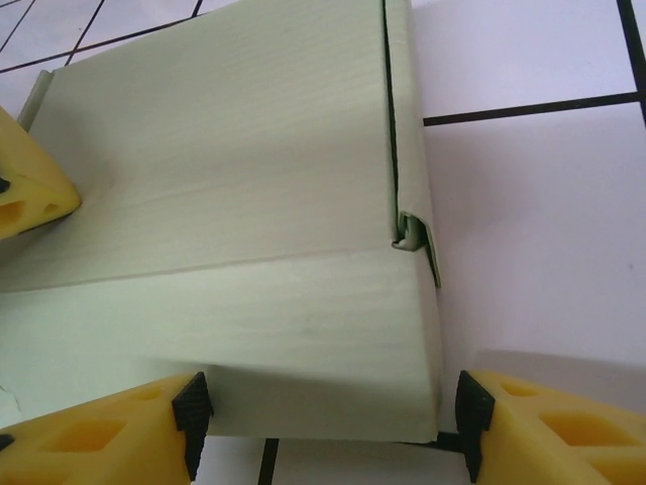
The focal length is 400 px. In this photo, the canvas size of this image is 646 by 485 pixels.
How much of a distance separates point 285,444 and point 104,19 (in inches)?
11.88

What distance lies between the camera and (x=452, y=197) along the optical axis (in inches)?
4.83

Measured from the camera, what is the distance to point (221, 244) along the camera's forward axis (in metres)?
0.09

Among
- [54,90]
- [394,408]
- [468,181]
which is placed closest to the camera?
[394,408]

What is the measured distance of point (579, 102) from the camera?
122 mm

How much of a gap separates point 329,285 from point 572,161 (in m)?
0.09

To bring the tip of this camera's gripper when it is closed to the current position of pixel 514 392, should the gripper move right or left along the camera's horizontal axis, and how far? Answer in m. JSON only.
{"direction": "right", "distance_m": 0.036}

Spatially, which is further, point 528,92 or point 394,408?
point 528,92

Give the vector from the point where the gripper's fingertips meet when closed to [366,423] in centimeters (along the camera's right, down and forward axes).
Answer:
(0.7, 0.3, -1.0)

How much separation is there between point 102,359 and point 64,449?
0.04 m

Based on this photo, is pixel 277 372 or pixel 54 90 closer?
pixel 277 372

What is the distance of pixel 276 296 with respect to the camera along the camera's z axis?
0.278ft

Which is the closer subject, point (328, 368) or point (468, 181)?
point (328, 368)

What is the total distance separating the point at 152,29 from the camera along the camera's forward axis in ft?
0.79

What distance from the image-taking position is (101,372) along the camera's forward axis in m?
0.11

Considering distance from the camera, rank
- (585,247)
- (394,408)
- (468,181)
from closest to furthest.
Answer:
(394,408), (585,247), (468,181)

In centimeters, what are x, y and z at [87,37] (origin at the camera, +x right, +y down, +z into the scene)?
(-16.0, -14.2, 26.9)

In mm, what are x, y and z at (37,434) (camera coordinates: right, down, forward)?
(-46, 30, 64)

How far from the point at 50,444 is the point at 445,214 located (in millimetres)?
108

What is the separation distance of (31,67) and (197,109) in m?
0.24

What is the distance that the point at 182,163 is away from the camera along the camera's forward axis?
11.3cm

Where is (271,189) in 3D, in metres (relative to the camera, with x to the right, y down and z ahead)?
(-0.012, -0.014, 0.096)

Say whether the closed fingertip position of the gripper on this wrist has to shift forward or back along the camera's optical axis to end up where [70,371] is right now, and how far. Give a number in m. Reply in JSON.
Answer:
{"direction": "forward", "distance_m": 0.019}

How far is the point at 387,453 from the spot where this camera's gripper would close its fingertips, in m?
0.02

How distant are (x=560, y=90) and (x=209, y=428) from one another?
5.65 inches

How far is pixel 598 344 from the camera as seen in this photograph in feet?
0.30

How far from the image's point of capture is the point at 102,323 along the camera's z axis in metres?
0.10
